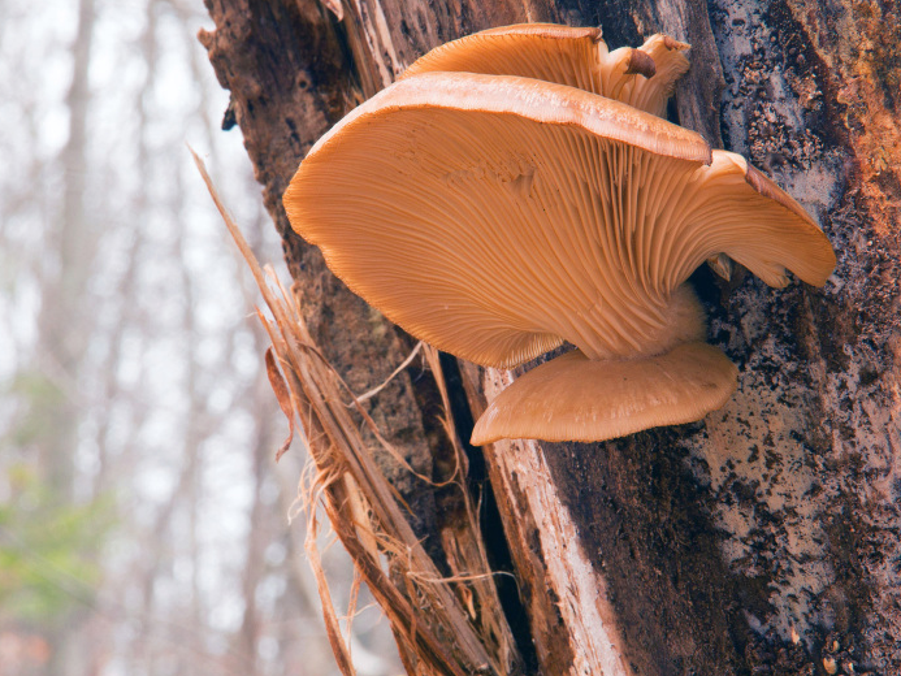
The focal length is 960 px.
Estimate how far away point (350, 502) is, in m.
0.260
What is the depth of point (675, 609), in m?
0.202
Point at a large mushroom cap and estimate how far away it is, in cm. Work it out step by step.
Position in the image: (549, 225)
Edge pixels: (329, 133), (821, 281)
Size in pixels = sqrt((821 - 329)**2 + (281 - 133)**2) = 514 px
True size ~ 10.0 cm
Depth = focal length * true size / size in pixels = 960 * 10.0 / 514 = 18.7 cm
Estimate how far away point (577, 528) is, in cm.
21.9
